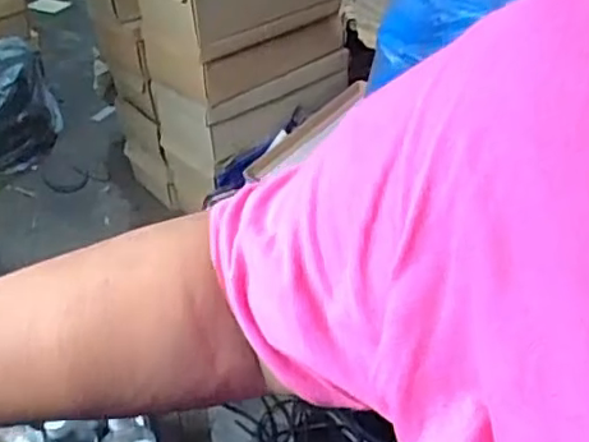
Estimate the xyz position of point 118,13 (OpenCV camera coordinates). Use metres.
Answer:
(-0.301, -0.354, 1.220)

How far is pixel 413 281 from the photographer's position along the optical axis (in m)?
0.243

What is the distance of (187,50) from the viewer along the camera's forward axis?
1159 mm

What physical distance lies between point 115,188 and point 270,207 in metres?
1.269

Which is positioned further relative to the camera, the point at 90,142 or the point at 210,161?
the point at 90,142

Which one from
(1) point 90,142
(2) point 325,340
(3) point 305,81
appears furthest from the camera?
(1) point 90,142

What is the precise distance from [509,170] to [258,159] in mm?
1054

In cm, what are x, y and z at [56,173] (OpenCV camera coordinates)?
(-52.1, -10.5, 158.9)

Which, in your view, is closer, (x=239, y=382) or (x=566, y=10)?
(x=566, y=10)

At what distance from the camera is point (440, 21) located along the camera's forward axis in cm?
87.8

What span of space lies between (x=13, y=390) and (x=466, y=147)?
0.230 m

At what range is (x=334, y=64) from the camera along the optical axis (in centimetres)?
132.1

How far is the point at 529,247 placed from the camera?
20.9 centimetres

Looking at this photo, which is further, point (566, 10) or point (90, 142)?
point (90, 142)

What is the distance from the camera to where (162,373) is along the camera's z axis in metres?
0.347

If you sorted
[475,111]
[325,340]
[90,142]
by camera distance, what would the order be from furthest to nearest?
1. [90,142]
2. [325,340]
3. [475,111]

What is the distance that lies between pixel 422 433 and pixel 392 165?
0.293 feet

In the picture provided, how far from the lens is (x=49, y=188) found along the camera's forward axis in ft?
5.031

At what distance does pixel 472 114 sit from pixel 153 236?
0.602ft

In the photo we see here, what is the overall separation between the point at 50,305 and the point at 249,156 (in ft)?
3.039

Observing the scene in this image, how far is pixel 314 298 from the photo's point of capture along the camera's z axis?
29.1 cm

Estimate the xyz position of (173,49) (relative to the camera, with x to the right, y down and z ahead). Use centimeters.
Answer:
(-19.5, -27.6, 115.7)

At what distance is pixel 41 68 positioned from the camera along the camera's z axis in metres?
1.952
